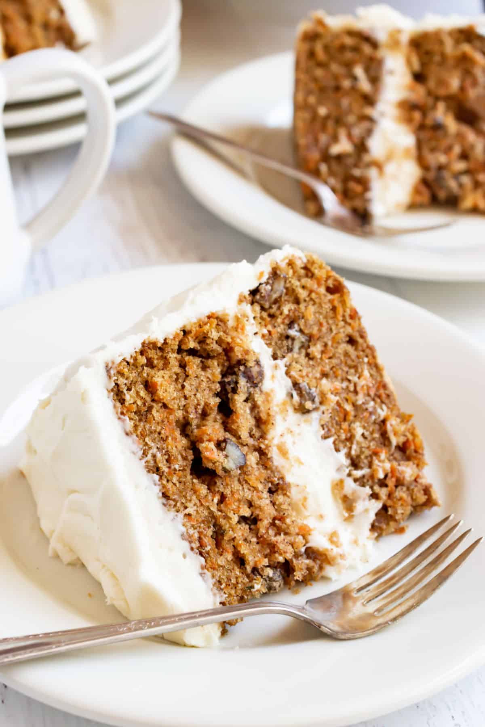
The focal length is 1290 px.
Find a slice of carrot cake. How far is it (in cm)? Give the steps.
Location: (225, 446)
Edges: (48, 536), (382, 370)
Span in pixels = sqrt((382 - 48)**2 + (536 - 370)**2) = 373 px
Physical span ~ 10.7 cm
Distance = focal length * physical span / span in pixels = 1290 * 10.7 / 373 = 37.0 cm
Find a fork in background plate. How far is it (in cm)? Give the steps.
Location: (320, 188)
Edges: (150, 111), (446, 227)
Span in pixels = sqrt((446 - 150)**2 + (227 - 111)**2) = 318 px
Physical span ~ 13.1 cm
Distance = focal length * physical span / span in pixels = 1290 * 13.1 / 318 = 53.1 cm
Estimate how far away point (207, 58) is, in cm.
69.9
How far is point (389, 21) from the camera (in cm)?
54.6
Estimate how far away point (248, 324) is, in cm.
37.6
